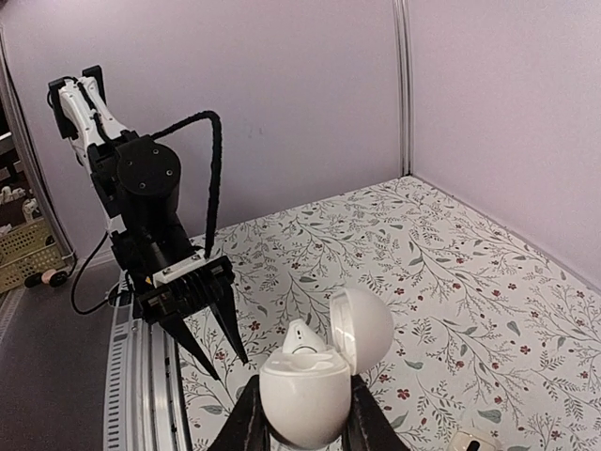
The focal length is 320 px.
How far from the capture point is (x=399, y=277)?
0.553 metres

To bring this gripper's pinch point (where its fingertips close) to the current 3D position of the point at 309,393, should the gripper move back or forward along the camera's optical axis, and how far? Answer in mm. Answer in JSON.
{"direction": "back", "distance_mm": 23}

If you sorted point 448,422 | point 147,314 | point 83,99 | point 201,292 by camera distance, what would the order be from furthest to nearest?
1. point 83,99
2. point 448,422
3. point 147,314
4. point 201,292

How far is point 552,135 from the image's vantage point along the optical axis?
0.473 metres

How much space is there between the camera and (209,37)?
63.4cm

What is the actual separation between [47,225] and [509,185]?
1.125 meters

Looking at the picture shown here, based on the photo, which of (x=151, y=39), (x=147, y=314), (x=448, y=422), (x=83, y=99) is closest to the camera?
(x=147, y=314)

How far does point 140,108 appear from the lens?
25.51 inches

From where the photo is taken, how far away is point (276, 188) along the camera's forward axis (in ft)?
2.843

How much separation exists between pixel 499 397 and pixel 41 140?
3.319 feet

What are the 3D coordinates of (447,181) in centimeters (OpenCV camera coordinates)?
(40.2, -11.6, 81.8)

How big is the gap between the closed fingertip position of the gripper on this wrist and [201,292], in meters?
0.158

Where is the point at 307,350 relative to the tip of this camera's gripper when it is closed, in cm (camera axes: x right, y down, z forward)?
(0.0, -1.6, -0.6)

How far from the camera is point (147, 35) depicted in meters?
0.580

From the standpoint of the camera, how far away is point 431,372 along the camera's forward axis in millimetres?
377

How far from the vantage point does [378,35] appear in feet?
2.511

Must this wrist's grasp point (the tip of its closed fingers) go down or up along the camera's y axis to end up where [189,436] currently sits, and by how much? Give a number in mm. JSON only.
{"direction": "down", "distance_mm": 221}

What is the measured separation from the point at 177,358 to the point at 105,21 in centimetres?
71.5

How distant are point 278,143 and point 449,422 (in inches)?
28.20

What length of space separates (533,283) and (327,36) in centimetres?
73.5

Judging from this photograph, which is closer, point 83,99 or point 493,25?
point 83,99

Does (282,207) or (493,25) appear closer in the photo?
(493,25)

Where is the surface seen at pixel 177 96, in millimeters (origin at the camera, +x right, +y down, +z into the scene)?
(-288, -297, 670)

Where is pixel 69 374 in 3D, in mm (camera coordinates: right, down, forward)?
(-404, 262, 414)

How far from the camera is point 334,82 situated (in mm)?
790

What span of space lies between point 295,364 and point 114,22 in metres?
0.789

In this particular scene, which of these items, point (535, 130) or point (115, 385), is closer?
point (115, 385)
